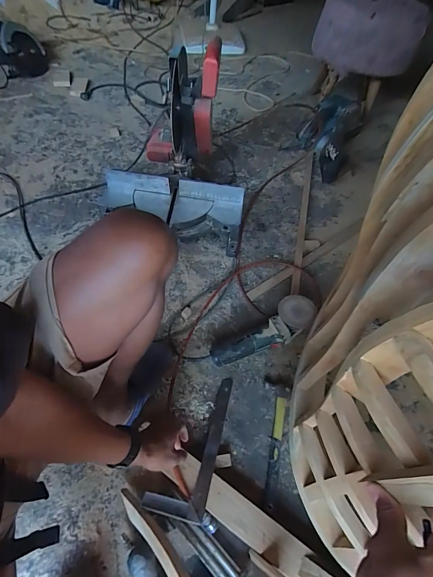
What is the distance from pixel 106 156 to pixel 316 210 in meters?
0.85

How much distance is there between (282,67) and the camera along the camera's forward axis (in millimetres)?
1604

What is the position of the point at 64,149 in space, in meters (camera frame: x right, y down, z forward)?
(-0.612, -0.556, 1.188)

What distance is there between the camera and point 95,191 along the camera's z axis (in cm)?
105.4

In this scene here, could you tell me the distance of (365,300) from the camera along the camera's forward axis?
0.38 m

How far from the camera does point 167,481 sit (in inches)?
23.75

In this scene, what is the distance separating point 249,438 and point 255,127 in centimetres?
127.3

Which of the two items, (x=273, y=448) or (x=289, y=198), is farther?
(x=289, y=198)

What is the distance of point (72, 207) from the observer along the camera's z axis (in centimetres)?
102.1

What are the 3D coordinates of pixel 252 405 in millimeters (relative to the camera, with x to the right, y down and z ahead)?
(87, 284, 718)

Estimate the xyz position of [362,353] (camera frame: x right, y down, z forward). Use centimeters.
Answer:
(16.2, 7.2, 33.4)

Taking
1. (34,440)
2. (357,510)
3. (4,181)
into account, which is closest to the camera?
(34,440)

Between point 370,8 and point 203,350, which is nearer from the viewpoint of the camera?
point 203,350

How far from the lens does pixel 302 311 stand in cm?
73.4

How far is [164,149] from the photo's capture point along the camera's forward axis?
1007 mm

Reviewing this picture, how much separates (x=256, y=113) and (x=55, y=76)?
38.22 inches

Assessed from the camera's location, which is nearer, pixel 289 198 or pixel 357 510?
pixel 357 510

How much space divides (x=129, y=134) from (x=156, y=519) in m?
1.30

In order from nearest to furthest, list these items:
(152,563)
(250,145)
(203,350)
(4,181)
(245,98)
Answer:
(152,563) → (203,350) → (4,181) → (250,145) → (245,98)

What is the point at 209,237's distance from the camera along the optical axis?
99.7cm

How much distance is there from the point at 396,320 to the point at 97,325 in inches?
13.06

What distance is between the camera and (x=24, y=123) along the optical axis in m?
1.24

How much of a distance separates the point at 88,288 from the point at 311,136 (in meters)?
1.22
